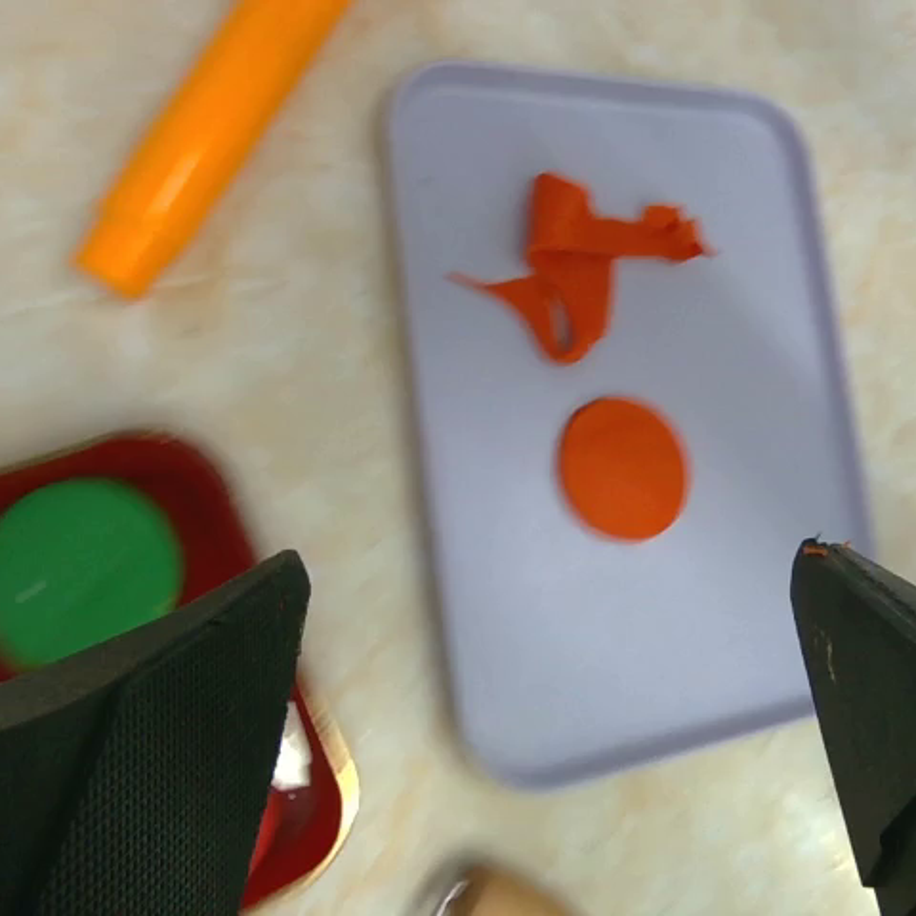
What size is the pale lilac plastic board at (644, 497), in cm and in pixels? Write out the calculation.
Actual size: about 31.0 cm
Opposite edges: (584, 77), (680, 750)
Apparent size = sqrt((680 - 584)^2 + (750 - 77)^2) = 680 px
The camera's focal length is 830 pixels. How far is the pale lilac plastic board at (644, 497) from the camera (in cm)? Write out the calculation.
Depth = focal length * actual size / apparent size = 830 * 31.0 / 680 = 37.8 cm
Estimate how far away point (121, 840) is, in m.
0.083
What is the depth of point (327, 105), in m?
0.341
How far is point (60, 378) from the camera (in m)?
0.289
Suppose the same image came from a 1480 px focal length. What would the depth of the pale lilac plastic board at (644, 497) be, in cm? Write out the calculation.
Depth = focal length * actual size / apparent size = 1480 * 31.0 / 680 = 67.5 cm
